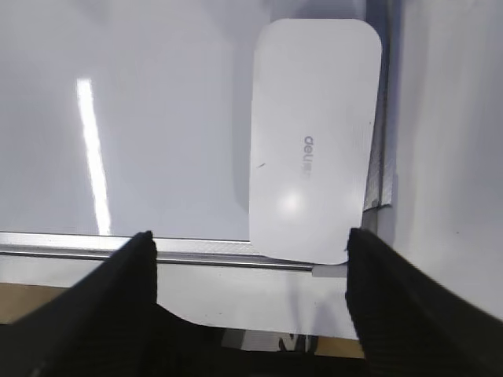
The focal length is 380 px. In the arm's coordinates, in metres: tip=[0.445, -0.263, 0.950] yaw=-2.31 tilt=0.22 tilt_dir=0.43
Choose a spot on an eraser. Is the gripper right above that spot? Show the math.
Eraser: at (314, 149)
Going straight down, the gripper lands at: (281, 163)
Error right in the picture ≈ 0.017 m
Error up in the picture ≈ 0.008 m
Picture right, in the arm's axes = (cos(yaw), sin(yaw)) = (cos(-2.31), sin(-2.31)) = (-0.674, -0.739)
Picture up, in the arm's axes = (-sin(yaw), cos(yaw)) = (0.739, -0.674)
Move = error right * picture right + error up * picture up = 0.017 * (-0.674, -0.739) + 0.008 * (0.739, -0.674) = (-0.006, -0.018) m
Target = tip + move = (0.445, -0.263) + (-0.006, -0.018) = (0.439, -0.281) m
Length of the move = sqrt((-0.006)^2 + (-0.018)^2) = 0.019 m
Lined up (within 0.02 m)? 0.019 < 0.02, so yes
